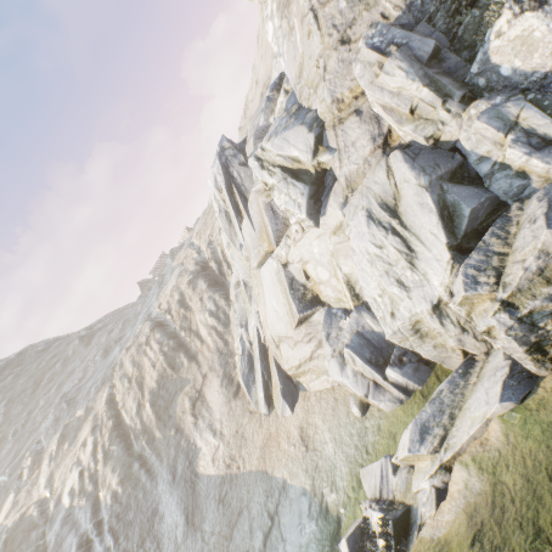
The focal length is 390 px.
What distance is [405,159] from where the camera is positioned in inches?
477

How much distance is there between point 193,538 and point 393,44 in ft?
82.6

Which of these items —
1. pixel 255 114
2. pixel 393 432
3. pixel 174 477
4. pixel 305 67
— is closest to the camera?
pixel 393 432

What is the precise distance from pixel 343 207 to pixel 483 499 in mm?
10686

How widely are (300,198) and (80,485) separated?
3328cm

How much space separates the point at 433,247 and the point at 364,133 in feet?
18.2

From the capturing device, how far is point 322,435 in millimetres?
17443

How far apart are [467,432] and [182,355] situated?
27.7 meters

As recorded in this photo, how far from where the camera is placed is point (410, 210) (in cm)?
1192

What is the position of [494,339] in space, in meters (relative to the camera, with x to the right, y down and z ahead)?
(4.78, 1.38, 8.79)

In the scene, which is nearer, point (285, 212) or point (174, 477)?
point (285, 212)

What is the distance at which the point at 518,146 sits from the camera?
9.44 m

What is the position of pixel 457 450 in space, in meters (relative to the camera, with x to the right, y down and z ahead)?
(4.58, 4.39, 10.22)

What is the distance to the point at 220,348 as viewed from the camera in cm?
3056

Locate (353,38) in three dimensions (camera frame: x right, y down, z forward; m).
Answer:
(2.77, -8.62, 13.80)

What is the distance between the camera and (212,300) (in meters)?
33.8

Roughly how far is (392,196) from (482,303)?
516cm

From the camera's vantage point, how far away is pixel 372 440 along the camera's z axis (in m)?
14.4

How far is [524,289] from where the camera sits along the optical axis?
8074 mm

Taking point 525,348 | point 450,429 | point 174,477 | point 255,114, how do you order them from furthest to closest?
point 174,477 → point 255,114 → point 450,429 → point 525,348

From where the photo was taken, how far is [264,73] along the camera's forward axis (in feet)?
157

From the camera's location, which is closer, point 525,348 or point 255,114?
point 525,348
